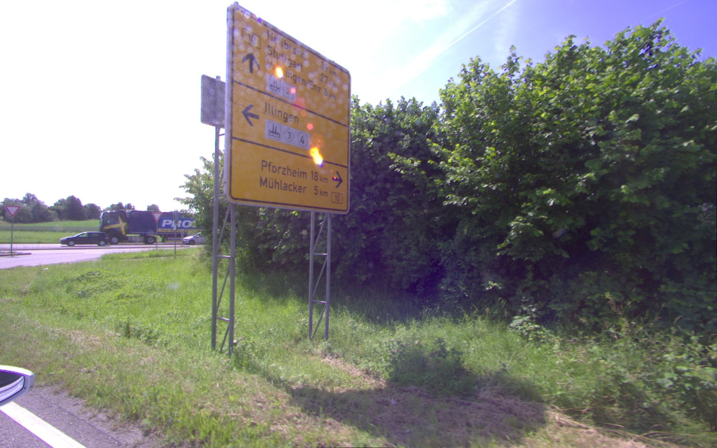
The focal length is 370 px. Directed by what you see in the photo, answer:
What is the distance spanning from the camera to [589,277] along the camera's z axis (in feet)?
22.1

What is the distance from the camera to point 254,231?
1163 cm

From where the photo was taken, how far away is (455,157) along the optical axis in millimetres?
7897

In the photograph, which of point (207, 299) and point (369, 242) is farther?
point (207, 299)

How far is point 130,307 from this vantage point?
8.34m

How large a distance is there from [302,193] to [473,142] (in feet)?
11.6

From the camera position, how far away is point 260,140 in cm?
502

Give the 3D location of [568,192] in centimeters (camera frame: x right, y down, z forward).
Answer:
(344, -61, 602)

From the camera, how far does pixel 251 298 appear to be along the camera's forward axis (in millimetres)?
9011

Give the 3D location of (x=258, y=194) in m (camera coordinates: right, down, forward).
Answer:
(-1.37, -0.48, 5.00)

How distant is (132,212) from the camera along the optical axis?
146 ft

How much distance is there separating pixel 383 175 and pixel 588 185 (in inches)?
174

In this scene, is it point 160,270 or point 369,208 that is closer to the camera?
point 369,208

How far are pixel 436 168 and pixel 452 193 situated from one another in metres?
0.87

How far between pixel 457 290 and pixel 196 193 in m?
12.3

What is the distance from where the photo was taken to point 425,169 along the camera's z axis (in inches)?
349

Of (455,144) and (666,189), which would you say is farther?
(455,144)

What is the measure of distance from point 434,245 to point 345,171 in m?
2.88

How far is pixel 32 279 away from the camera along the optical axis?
43.7 ft

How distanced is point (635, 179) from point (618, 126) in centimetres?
94

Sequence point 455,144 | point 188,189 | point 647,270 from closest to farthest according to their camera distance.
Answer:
point 647,270 < point 455,144 < point 188,189

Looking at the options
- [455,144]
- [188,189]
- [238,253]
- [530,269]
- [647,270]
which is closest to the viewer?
[647,270]

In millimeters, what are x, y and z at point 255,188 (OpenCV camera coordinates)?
(-1398, -554, 4969)
